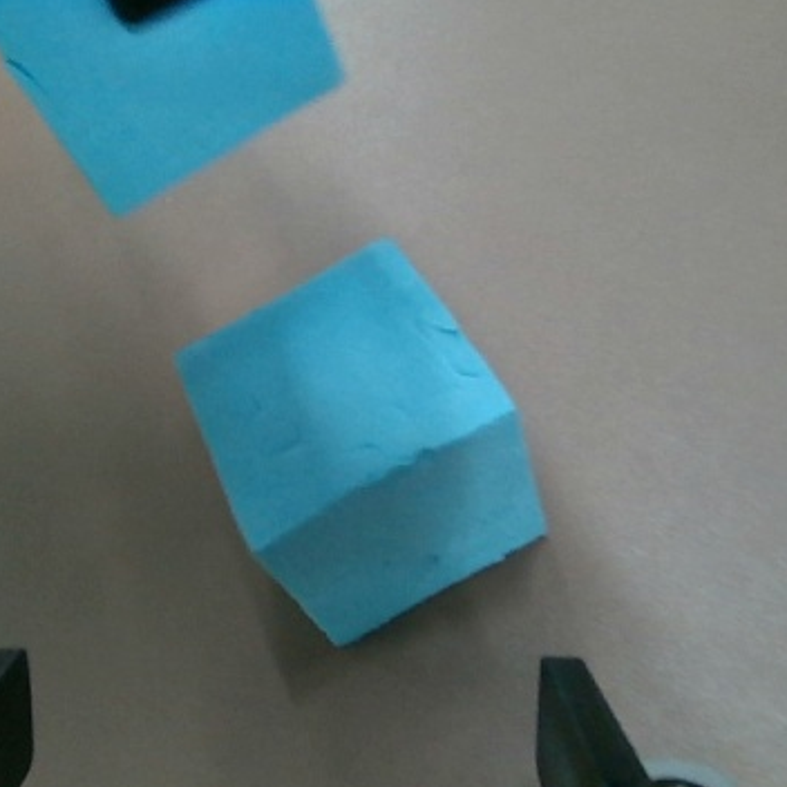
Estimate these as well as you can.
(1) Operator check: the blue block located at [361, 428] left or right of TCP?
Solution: Right.
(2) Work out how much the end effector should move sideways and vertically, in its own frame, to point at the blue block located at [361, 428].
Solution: Right by 0.013 m and up by 0.043 m.
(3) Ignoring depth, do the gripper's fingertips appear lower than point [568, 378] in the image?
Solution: Yes.
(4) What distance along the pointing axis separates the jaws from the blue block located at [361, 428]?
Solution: Roughly 0.023 m.
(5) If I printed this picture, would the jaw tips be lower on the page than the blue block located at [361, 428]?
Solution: Yes.
